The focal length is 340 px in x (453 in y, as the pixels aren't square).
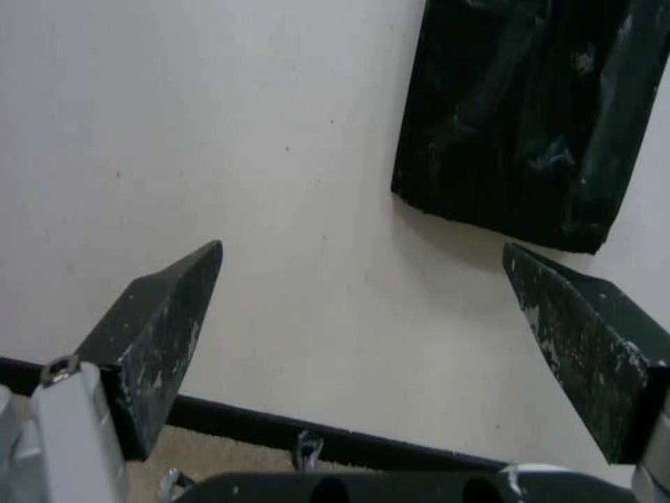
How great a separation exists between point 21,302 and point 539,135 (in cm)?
83.7

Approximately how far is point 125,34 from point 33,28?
0.130 metres

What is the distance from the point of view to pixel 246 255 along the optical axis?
1.790 ft

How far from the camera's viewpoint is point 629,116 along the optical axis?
16.25 inches

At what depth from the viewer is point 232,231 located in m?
0.535

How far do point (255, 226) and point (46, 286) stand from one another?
0.381m

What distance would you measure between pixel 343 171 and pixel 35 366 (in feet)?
2.060

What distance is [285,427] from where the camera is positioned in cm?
63.0

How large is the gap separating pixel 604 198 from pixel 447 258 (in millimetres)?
209

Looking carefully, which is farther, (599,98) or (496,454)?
(496,454)

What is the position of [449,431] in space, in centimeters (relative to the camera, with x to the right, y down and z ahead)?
(21.3, 25.0, 62.6)

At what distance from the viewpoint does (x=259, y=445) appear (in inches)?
25.06

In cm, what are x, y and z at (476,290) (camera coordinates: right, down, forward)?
(22.9, 4.7, 54.6)

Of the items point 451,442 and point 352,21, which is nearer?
point 352,21

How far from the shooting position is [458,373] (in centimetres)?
59.0

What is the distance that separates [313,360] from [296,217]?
196 millimetres

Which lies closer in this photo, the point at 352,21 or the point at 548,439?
the point at 352,21

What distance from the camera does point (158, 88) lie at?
1.580 feet

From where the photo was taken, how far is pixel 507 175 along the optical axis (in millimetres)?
438

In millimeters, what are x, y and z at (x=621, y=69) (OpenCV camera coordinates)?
(338, -160, 396)

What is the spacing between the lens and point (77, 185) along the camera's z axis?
52.6 centimetres
